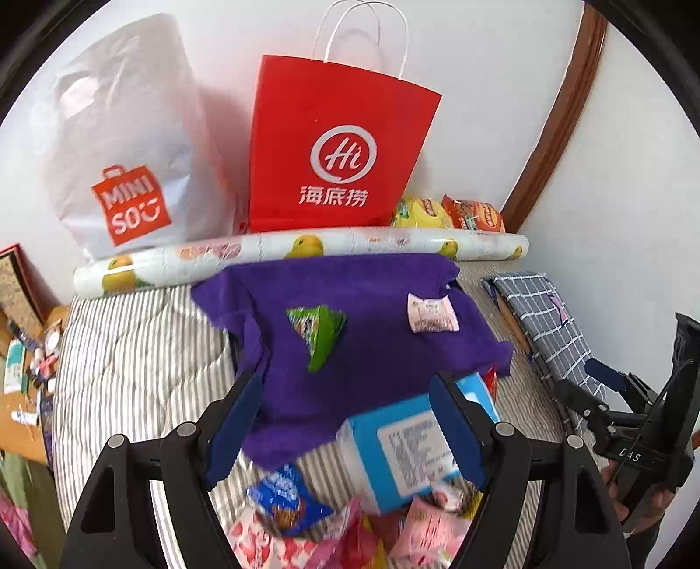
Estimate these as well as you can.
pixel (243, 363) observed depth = 9.4 inches
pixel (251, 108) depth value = 12.0 inches
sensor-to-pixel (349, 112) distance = 9.9 inches
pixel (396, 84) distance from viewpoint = 9.2 inches
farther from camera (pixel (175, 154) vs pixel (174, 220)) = pixel (174, 220)
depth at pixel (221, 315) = 10.2 inches
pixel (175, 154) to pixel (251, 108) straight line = 7.1 inches
